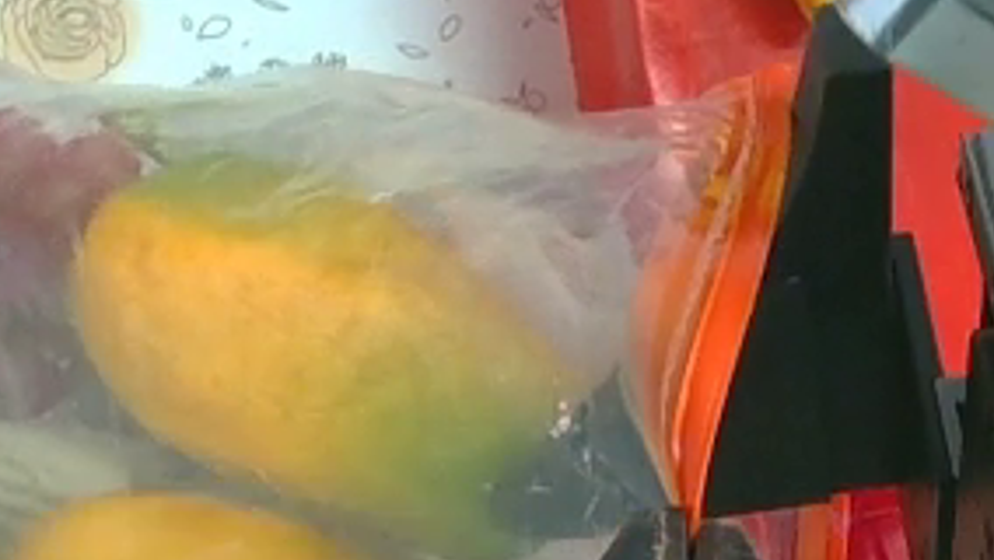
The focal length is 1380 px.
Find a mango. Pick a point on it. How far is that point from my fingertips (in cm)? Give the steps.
Where the fingertips would meet: at (688, 550), depth ≈ 14.9 cm
Mango: at (274, 316), depth ≈ 25.4 cm
Ahead = object depth − fingertip depth = 25.4 − 14.9 = 10.5 cm
Right of the fingertips ≈ -7.8 cm
Down from the fingertips ≈ -3.0 cm
Straight-line distance = √(ahead² + right² + down²) = √(10.5² + (-7.8)² + (-3.0)²) = 13.4 cm
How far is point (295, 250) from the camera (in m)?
0.26
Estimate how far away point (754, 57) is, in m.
0.40
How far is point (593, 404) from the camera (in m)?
0.26
